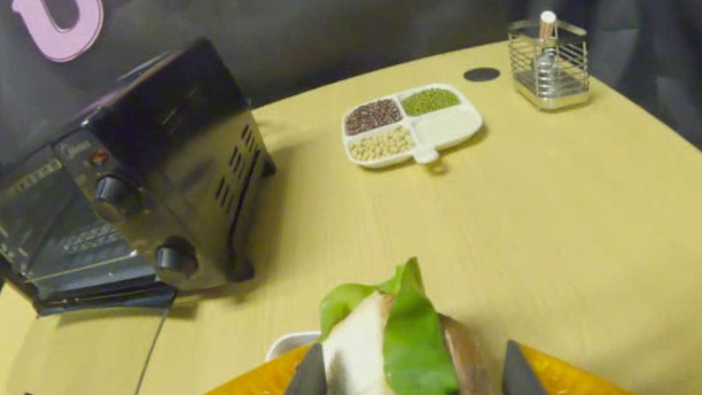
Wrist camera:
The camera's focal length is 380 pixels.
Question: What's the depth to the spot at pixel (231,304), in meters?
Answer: About 0.305 meters.

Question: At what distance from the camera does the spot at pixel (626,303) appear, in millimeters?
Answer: Looks like 188 millimeters.

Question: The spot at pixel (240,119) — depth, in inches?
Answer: Its depth is about 16.2 inches.

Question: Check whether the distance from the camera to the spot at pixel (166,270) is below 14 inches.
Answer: Yes

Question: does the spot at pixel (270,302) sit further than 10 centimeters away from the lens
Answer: Yes

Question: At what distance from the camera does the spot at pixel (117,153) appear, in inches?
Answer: Around 8.5 inches.

